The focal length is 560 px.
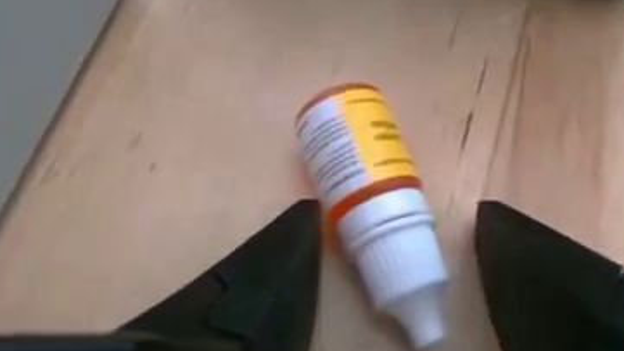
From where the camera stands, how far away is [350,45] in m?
0.127

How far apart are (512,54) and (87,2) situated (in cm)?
9.8

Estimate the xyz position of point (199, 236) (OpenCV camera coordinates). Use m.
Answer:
(-0.022, 0.012, 0.112)

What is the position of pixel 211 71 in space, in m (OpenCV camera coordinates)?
(-0.022, -0.024, 0.127)

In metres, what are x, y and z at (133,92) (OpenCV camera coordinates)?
(-0.039, -0.019, 0.126)

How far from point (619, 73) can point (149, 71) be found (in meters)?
0.107

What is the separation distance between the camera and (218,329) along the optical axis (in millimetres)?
63

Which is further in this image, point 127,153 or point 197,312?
point 127,153

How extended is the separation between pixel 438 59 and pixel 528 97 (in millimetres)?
22

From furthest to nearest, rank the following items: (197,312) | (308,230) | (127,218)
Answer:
(127,218) > (308,230) > (197,312)

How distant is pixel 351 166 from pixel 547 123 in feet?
0.155

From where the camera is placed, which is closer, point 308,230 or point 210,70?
point 308,230

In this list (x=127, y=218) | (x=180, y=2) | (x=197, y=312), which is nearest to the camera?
(x=197, y=312)

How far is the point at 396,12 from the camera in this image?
0.130 metres

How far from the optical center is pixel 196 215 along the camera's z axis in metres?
0.114

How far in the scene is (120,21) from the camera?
13.4 cm

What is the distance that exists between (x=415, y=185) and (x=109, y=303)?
0.061 meters

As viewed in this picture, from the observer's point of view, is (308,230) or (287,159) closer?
(308,230)

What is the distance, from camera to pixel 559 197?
11.1cm

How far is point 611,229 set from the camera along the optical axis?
0.108 meters

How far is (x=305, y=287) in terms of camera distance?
9.0 cm

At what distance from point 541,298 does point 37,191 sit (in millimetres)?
98

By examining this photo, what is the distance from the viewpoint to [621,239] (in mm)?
107
